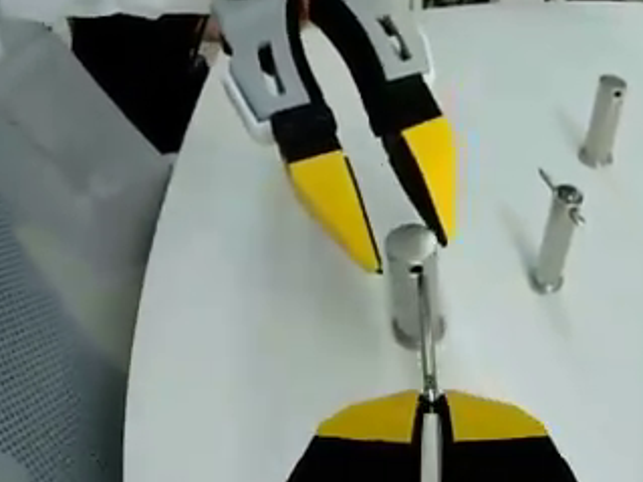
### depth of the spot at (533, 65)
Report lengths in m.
0.362 meters or so.

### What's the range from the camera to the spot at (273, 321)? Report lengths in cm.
Approximately 22.4 centimeters.

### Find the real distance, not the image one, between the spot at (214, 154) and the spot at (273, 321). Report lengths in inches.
About 7.1 inches apart.

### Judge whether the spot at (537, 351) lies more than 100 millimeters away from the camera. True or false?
True

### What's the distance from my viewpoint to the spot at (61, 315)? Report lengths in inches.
9.0 inches.

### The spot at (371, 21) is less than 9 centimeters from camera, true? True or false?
False

